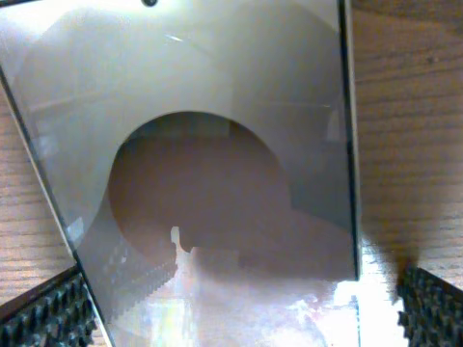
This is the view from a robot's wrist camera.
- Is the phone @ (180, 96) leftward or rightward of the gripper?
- Easy: left.
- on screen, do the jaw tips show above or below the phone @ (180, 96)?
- In the photo, the jaw tips are below the phone @ (180, 96).
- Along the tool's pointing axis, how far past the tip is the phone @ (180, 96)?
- Still 0.3 inches.
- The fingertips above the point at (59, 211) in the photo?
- No.
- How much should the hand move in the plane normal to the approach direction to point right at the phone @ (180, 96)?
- You'd move 0.7 inches to the left and 2.2 inches up.
